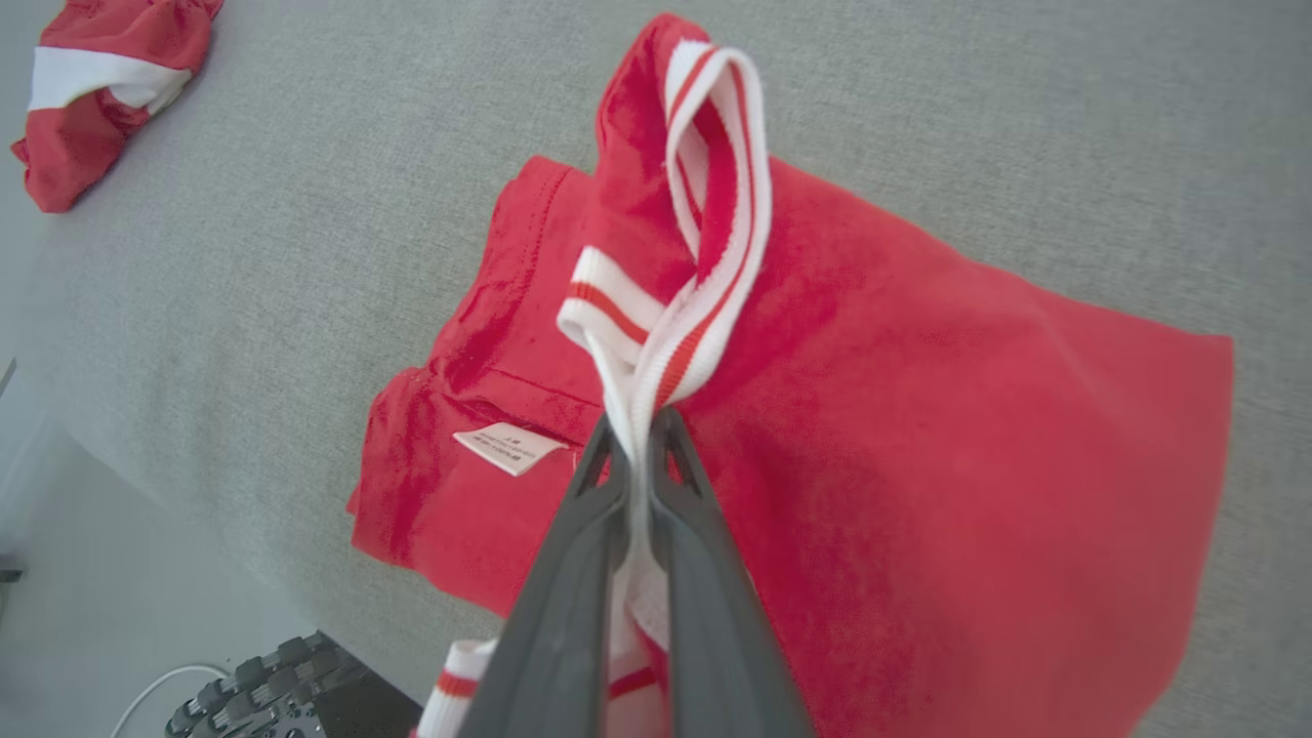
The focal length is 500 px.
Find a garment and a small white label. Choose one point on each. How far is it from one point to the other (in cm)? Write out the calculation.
Garment: at (958, 426), depth ~ 14.9 cm
Small white label: at (513, 447), depth ~ 17.7 cm
Offset in the image plane ~ 14.1 cm
Depth offset = 17.7 - 14.9 = 2.8 cm
Total distance = sqrt(offset in the image plane**2 + depth offset**2) = sqrt(14.1**2 + 2.8**2) = 14.4 cm
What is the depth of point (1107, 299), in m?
0.152
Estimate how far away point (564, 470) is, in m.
0.172
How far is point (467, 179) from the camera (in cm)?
22.5
